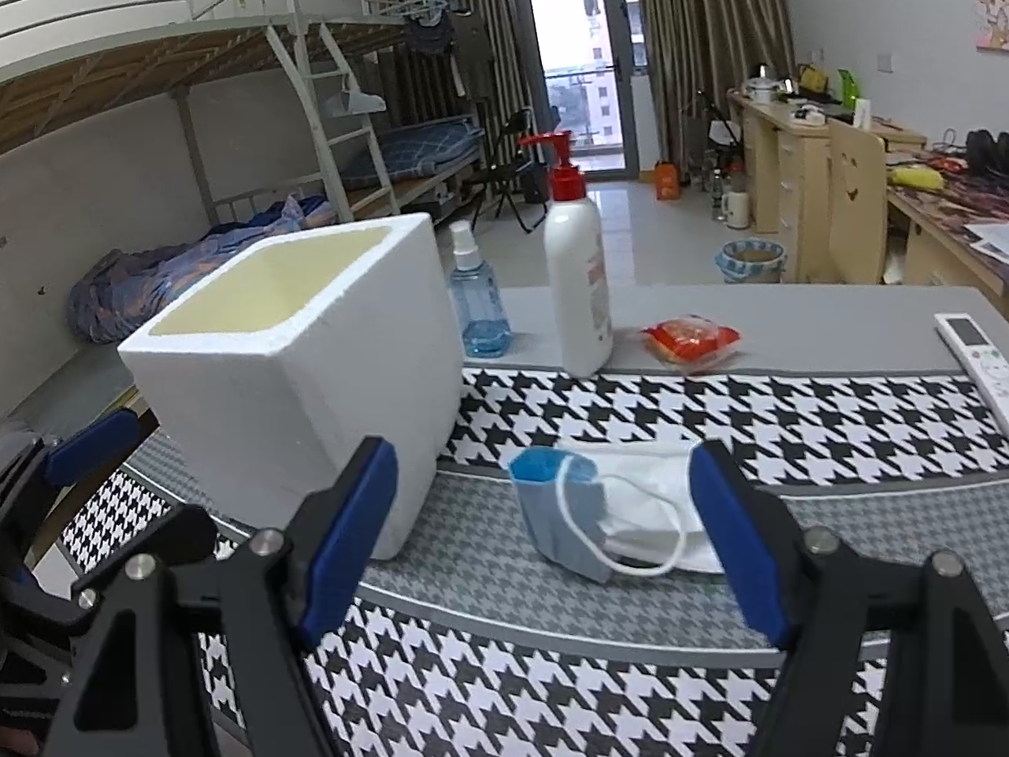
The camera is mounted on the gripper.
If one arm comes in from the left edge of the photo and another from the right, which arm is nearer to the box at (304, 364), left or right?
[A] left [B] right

A

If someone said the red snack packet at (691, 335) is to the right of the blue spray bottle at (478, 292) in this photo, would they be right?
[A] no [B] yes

B

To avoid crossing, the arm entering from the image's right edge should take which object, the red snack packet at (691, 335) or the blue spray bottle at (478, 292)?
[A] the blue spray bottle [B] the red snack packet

B

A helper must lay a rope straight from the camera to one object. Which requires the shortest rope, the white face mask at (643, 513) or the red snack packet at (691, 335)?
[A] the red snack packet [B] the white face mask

B

